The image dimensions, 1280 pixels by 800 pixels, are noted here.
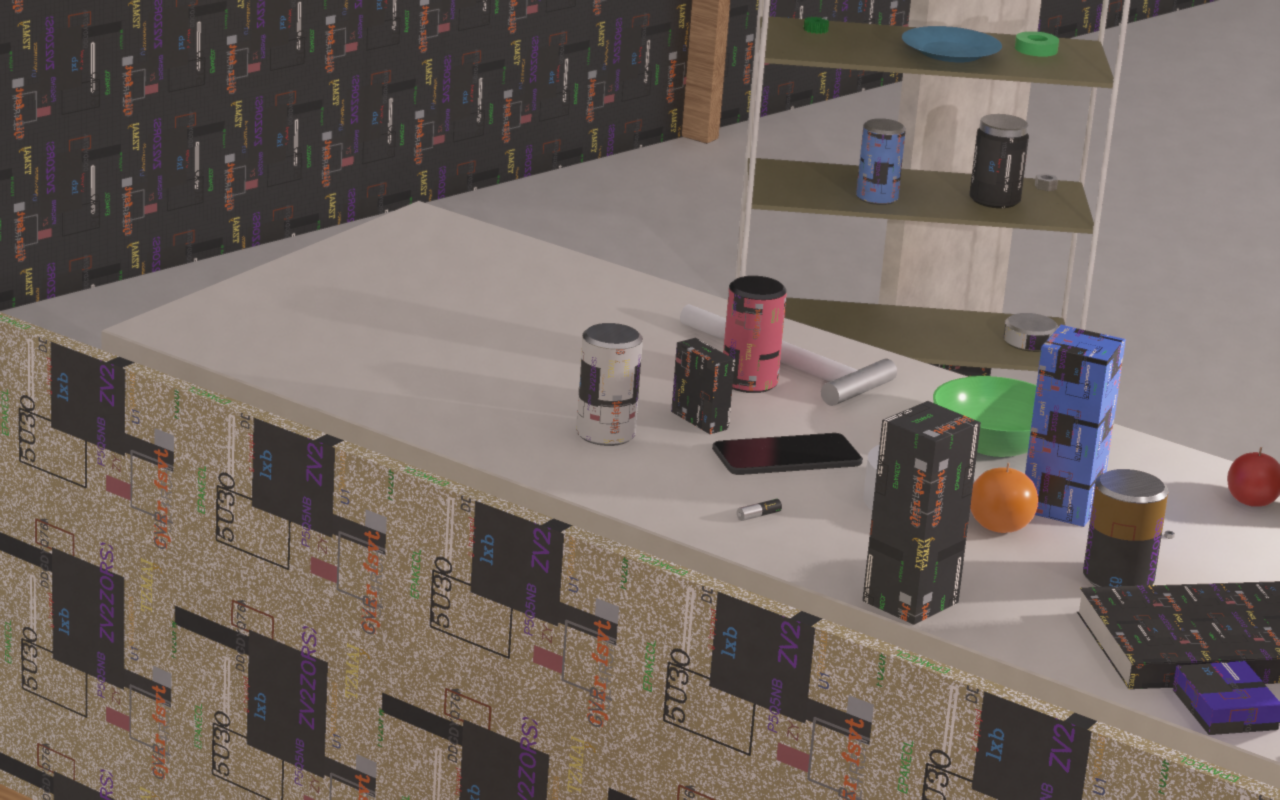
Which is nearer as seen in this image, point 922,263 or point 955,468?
point 955,468

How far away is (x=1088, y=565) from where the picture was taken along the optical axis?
3263 mm

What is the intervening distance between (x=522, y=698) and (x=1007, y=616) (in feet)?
1.61

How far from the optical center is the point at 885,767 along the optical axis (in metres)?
2.92

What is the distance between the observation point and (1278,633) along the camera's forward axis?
3.14 m

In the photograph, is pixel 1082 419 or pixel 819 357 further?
pixel 819 357

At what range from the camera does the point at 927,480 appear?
10.159 ft

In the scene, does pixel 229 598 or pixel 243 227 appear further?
pixel 243 227

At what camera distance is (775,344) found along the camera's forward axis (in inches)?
143.07

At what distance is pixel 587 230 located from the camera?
20.046ft

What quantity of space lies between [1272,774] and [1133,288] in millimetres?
3134

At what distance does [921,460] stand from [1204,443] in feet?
7.88

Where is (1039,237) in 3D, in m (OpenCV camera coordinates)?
(0.783, -0.318, 6.245)

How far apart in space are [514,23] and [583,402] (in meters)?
2.81

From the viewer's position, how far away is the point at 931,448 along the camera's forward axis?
3082mm

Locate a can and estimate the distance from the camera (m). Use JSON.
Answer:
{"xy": [1125, 529], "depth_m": 3.219}

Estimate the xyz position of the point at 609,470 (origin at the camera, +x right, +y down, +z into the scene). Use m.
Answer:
(-0.033, 0.076, 3.437)

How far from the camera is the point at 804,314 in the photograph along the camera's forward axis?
5153 millimetres
